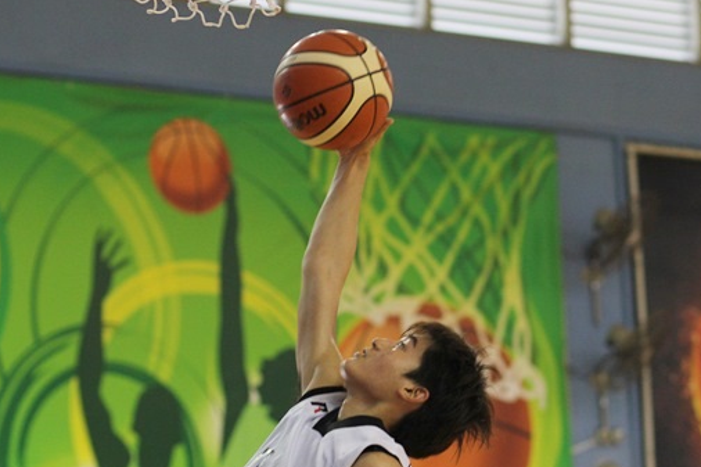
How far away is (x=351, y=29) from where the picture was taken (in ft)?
44.9

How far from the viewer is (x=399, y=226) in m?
13.4

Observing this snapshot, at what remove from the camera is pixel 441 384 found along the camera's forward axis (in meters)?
5.66

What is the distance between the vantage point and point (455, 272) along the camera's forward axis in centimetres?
1352

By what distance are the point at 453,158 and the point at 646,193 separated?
4.15 ft

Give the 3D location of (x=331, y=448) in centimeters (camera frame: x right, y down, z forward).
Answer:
(-4, 45, 542)

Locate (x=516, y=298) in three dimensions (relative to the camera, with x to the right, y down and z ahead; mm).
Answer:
(875, 344, 13668)

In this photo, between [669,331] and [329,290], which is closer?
[329,290]

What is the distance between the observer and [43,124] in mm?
12619

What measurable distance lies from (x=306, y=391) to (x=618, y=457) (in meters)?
8.10

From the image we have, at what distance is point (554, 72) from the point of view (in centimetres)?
1434

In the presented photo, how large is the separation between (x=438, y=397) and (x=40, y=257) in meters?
6.94

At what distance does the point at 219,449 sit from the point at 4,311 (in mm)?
1234

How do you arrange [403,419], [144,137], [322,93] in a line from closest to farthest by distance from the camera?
[403,419], [322,93], [144,137]

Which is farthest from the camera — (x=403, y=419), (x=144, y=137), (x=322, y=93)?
(x=144, y=137)

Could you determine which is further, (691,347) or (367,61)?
(691,347)

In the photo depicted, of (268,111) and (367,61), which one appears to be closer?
(367,61)

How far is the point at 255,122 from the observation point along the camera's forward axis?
13.2m

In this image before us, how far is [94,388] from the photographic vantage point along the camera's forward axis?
12.3m

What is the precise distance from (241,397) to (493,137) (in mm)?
2229

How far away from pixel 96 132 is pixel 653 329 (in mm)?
3198

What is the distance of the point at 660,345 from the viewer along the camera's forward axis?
14.0 m

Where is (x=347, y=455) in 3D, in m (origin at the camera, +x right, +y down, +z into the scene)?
(-0.01, 0.46, 5.37)
